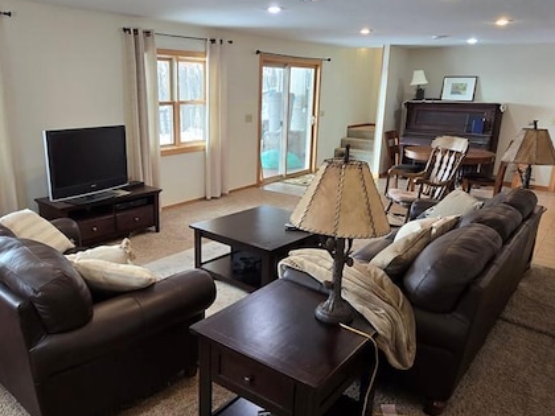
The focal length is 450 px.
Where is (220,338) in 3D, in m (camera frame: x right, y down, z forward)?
(-0.22, 0.49, 1.67)

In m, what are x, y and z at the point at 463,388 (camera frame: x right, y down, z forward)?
(0.92, 0.91, 2.37)

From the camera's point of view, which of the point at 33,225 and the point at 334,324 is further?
the point at 33,225

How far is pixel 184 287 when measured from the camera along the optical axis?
208 centimetres

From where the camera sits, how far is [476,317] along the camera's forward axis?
2.04m

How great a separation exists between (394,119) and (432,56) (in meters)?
1.20

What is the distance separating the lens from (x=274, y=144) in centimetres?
734

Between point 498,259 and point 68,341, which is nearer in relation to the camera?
point 68,341

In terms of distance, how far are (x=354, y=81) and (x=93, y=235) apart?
20.4ft

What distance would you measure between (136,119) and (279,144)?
3.01m

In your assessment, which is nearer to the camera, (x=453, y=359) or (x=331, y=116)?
(x=453, y=359)

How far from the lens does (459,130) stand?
25.5 ft

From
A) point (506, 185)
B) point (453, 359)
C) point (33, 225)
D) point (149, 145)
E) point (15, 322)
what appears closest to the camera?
point (15, 322)

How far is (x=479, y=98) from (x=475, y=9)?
395cm

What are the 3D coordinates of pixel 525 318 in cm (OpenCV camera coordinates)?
(160, 73, 313)

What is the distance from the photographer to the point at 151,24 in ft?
15.9

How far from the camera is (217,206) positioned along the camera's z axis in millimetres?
5748

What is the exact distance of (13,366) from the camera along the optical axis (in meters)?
1.80

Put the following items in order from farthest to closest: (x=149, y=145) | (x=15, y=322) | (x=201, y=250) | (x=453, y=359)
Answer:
(x=149, y=145) > (x=201, y=250) > (x=453, y=359) > (x=15, y=322)

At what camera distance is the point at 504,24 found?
16.6 ft

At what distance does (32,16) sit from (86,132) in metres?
1.08

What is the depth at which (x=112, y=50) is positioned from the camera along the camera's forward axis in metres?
4.54

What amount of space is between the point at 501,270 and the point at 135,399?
1.85 meters
